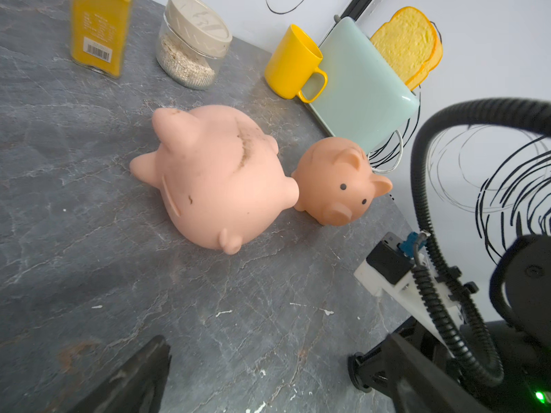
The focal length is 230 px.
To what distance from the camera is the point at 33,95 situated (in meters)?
0.196

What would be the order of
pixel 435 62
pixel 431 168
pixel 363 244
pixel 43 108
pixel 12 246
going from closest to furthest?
pixel 12 246, pixel 43 108, pixel 363 244, pixel 435 62, pixel 431 168

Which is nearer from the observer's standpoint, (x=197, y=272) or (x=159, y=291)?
(x=159, y=291)

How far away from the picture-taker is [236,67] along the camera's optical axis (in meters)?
0.434

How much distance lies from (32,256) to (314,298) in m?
0.249

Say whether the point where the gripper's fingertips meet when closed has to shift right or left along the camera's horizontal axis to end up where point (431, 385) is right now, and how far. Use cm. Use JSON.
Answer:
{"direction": "right", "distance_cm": 4.5}

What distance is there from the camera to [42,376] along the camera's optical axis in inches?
4.99

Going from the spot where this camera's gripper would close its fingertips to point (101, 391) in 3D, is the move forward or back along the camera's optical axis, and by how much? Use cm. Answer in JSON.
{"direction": "back", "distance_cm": 3.2}

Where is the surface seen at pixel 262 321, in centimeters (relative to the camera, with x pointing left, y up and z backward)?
(1.3, -10.3, -22.0)

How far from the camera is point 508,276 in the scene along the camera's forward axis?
120mm

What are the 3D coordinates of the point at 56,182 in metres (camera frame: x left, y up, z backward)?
(0.167, 0.017, -0.175)

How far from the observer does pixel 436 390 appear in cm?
6.4

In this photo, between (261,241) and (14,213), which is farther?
(261,241)

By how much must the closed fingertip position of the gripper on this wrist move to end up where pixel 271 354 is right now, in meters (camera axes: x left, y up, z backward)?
(0.004, -0.075, -0.115)

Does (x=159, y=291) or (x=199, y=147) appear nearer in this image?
(x=199, y=147)

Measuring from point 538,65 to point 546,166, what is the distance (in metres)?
0.181

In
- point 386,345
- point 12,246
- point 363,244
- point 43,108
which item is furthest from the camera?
point 363,244

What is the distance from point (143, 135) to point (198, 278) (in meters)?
0.151

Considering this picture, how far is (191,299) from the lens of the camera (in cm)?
19.2

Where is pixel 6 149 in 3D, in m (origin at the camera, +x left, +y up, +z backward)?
(0.195, 0.039, -0.167)

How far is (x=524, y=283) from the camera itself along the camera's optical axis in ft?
0.374

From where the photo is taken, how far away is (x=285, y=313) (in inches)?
9.44

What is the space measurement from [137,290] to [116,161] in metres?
0.113

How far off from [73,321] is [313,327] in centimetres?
20.8

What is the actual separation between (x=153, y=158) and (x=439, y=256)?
237mm

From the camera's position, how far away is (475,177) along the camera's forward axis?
1.725 ft

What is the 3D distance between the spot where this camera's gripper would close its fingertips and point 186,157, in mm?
117
